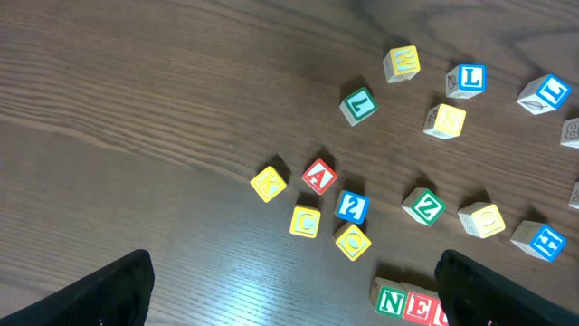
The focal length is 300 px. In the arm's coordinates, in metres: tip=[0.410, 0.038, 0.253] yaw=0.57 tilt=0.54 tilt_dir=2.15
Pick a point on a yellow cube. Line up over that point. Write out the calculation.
Yellow cube: at (268, 184)
Going straight down, the gripper lands at: (291, 210)
Offset right in the picture ~ -0.026 m
Offset up in the picture ~ 0.030 m
Picture right, in the arm's axes = (cos(yaw), sin(yaw)) = (cos(0.57), sin(0.57)) = (0.842, 0.540)
Picture up, in the arm's axes = (-sin(yaw), cos(yaw)) = (-0.540, 0.842)
Move = offset right * picture right + offset up * picture up = -0.026 * (0.842, 0.540) + 0.030 * (-0.540, 0.842) = (-0.038, 0.011) m
Goal = tip + move = (0.410, 0.038) + (-0.038, 0.011) = (0.372, 0.049) m
Distance to move = sqrt((-0.038)**2 + 0.011**2) = 0.040 m
Lined up to begin with (within 0.02 m)? 0.040 >= 0.02, so no
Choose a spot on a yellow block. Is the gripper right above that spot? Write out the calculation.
Yellow block: at (306, 215)
Going straight down, the gripper lands at: (291, 210)
Offset right in the picture ~ 0.016 m
Offset up in the picture ~ -0.004 m
Picture right, in the arm's axes = (cos(yaw), sin(yaw)) = (cos(0.57), sin(0.57)) = (0.842, 0.540)
Picture up, in the arm's axes = (-sin(yaw), cos(yaw)) = (-0.540, 0.842)
Move = offset right * picture right + offset up * picture up = 0.016 * (0.842, 0.540) + (-0.004) * (-0.540, 0.842) = (0.016, 0.005) m
Goal = tip + move = (0.410, 0.038) + (0.016, 0.005) = (0.426, 0.043) m
Distance to move = sqrt(0.016**2 + 0.005**2) = 0.017 m
Lined up (within 0.02 m)? 0.017 < 0.02, so yes
